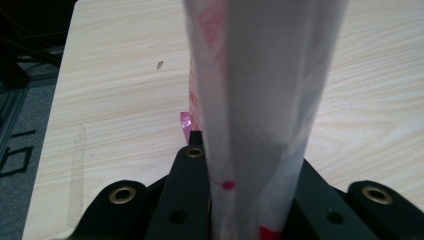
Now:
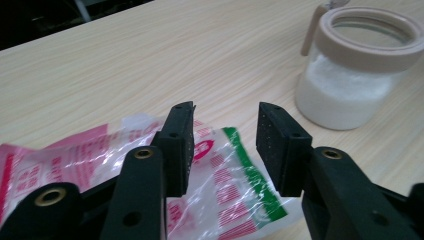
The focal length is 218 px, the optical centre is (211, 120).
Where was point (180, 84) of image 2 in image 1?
[348, 61]
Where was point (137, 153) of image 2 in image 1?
on the gripper
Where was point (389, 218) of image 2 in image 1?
on the gripper
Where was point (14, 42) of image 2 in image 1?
out of view
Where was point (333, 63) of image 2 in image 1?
out of view
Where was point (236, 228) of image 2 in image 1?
out of view
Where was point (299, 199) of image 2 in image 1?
out of view
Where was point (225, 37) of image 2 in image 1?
[396, 23]
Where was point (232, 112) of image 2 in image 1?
[421, 107]
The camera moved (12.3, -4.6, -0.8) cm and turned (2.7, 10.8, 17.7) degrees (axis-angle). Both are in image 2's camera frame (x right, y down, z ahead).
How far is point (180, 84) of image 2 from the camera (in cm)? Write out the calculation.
In image 1: (348, 61)
Lens distortion: small
With the camera's turn undone = (348, 61) rotated by (-2.7, -10.8, -17.7) degrees = (276, 47)
Parallax in x = 276 - 180 = 96 px
Pixels from centre = 276 - 211 = 65 px
Depth = (focal length * move right - pixels from centre * move ahead) / parallax = (218 * 12.3 - 65 * (-0.8)) / 96 = (2681.4 - (-52)) / 96 = 2733.4 / 96 = 28.5 cm
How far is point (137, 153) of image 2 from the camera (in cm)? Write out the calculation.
In image 1: it moves with the camera, so can't triangulate
Depth by eye ~ 7.4 cm
